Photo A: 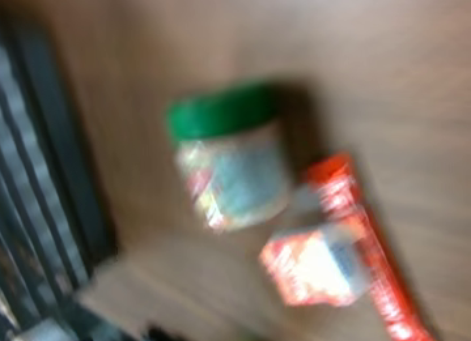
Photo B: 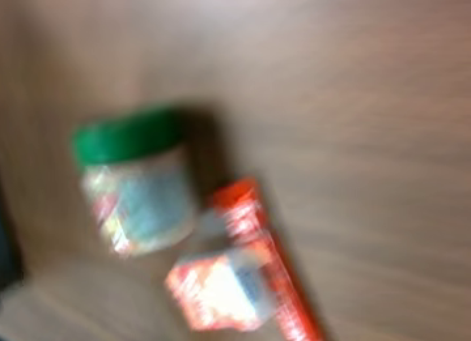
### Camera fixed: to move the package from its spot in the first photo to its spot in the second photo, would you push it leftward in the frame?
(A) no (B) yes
B

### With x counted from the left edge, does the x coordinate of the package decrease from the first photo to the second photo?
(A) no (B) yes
B

